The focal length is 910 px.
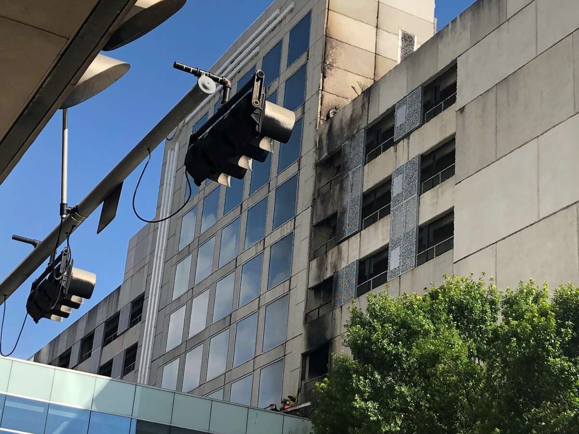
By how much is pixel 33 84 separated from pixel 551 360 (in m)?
15.6

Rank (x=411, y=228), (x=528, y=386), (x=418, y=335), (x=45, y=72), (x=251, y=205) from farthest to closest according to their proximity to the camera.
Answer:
(x=251, y=205) → (x=411, y=228) → (x=418, y=335) → (x=528, y=386) → (x=45, y=72)

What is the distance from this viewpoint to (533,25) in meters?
32.8

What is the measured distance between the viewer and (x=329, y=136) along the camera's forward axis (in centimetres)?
4416

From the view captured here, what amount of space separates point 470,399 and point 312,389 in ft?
55.1

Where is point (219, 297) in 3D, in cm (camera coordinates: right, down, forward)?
(-377, 431, 4888)

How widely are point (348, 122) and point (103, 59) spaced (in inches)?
1439

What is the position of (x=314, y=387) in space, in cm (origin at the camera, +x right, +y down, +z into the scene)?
(105, 719, 3828)

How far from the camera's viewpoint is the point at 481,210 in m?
32.4

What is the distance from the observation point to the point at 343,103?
45.9 metres

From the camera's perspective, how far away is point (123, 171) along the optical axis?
33.2 feet

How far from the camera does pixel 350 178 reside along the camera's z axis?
41.7 metres

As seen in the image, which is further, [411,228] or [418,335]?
[411,228]

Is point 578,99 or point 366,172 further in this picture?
point 366,172

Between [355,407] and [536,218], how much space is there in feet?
30.9

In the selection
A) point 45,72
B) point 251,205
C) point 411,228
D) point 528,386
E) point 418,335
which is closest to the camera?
point 45,72

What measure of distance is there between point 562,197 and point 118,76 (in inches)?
946

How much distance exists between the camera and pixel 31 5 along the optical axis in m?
5.52

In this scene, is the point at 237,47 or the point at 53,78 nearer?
the point at 53,78

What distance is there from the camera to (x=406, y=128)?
38.6m

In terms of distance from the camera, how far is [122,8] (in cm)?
573

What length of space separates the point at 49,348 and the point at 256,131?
7223 centimetres

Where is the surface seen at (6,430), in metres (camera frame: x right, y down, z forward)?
(-9.68, 7.31, 31.17)
